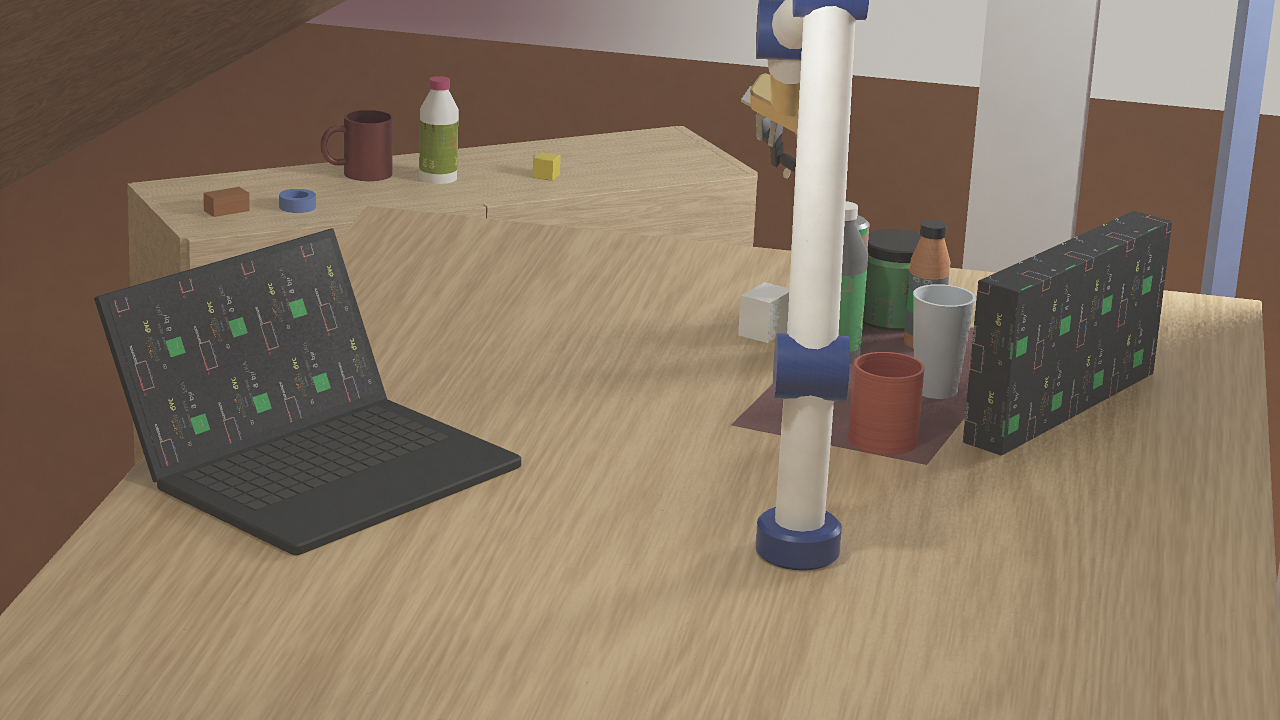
* **estimated depth of the laptop located at x=278, y=400:** 287cm
* **estimated depth of the box located at x=1065, y=330:** 296cm
* **estimated depth of the point at x=1094, y=172:** 691cm
